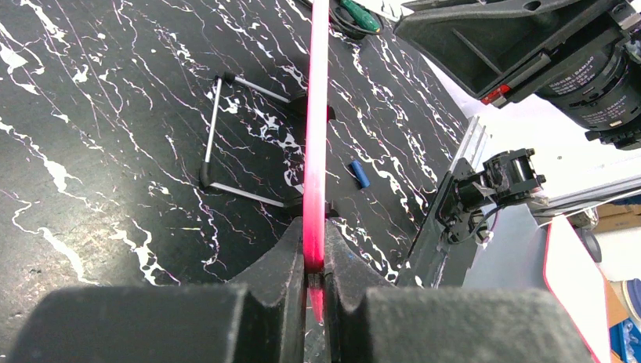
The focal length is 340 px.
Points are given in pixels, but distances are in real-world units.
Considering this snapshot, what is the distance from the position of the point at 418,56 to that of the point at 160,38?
22.53 inches

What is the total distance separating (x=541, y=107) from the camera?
761 mm

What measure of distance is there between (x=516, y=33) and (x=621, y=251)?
3.055 m

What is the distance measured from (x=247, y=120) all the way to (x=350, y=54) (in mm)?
280

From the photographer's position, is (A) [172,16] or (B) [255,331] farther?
(A) [172,16]

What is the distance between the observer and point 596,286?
88.3 centimetres

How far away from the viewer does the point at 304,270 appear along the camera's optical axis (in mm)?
97

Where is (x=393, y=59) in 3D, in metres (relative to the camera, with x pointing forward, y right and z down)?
(0.696, 0.150, -0.251)

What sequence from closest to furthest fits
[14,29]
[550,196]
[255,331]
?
[255,331]
[14,29]
[550,196]

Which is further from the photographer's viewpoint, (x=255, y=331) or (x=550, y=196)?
(x=550, y=196)

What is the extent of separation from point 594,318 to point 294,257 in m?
1.003

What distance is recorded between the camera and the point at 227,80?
1.365 feet

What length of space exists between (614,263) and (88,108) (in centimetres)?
319.3

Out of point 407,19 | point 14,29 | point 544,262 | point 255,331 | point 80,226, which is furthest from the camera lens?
point 544,262

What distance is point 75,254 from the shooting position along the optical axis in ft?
0.873

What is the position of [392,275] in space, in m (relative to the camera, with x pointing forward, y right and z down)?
(0.472, 0.100, 0.131)

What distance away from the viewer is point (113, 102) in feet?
1.066

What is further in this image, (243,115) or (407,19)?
(243,115)

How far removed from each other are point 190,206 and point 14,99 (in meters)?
0.167

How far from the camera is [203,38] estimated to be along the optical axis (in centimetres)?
41.8

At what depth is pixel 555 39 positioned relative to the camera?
0.690ft

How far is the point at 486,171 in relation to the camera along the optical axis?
596 millimetres

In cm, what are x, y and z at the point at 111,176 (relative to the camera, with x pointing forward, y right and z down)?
(30.1, -18.8, -0.4)
